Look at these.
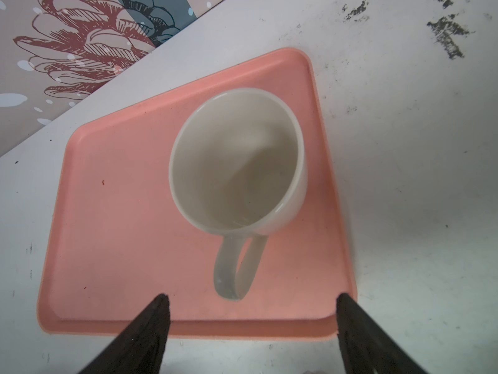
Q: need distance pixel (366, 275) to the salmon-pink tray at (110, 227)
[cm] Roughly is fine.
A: 30
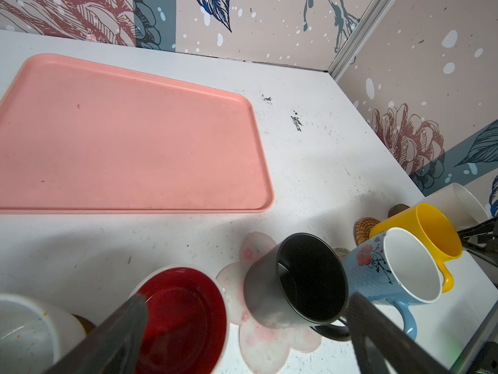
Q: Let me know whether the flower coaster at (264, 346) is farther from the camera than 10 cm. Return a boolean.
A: True
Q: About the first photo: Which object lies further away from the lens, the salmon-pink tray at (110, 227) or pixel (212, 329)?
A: salmon-pink tray at (110, 227)
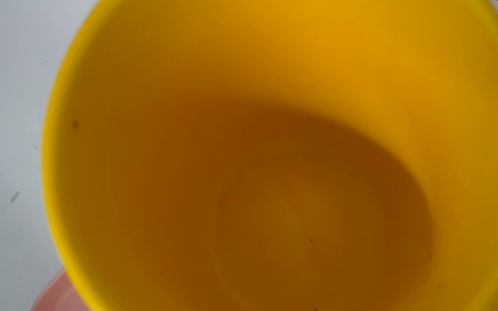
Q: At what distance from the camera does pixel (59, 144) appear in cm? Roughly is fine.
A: 7
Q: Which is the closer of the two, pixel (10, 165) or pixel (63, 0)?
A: pixel (10, 165)
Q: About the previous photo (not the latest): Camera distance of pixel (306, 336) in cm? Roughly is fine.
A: 28
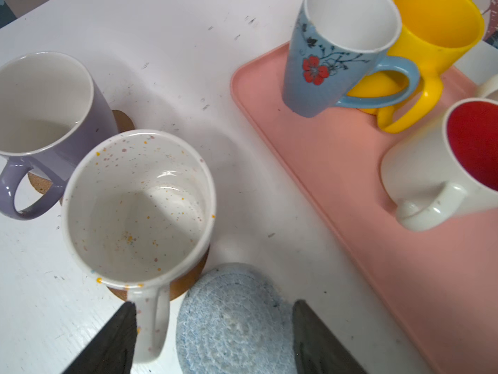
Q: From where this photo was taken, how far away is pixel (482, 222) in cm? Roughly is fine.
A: 29
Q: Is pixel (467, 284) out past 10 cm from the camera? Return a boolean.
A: True
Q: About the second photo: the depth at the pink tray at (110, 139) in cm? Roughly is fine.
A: 31
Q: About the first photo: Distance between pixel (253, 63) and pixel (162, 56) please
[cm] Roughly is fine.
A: 17
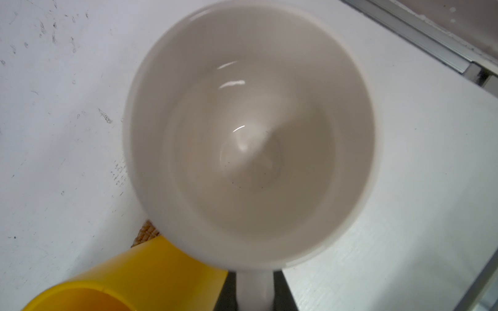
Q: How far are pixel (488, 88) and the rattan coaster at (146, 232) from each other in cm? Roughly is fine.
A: 33
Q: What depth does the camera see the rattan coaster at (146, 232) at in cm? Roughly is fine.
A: 19
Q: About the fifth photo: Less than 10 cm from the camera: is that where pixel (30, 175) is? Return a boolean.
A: False
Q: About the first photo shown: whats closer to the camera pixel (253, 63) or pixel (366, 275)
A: pixel (366, 275)
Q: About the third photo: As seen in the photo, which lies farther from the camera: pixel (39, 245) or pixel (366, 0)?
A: pixel (39, 245)
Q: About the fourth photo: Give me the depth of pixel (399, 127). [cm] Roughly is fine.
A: 26
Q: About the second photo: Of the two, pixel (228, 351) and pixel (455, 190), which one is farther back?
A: pixel (455, 190)
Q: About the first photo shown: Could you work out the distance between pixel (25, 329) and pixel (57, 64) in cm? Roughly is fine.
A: 38
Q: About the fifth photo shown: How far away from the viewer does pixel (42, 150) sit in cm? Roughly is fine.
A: 23
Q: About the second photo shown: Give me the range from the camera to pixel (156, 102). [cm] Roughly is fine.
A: 38
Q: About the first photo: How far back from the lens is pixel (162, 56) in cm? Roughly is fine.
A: 33
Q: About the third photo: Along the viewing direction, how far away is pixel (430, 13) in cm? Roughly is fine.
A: 7
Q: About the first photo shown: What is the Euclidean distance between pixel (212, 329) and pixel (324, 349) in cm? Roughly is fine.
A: 10
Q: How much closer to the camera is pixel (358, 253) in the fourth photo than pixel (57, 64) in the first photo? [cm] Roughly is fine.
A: 10
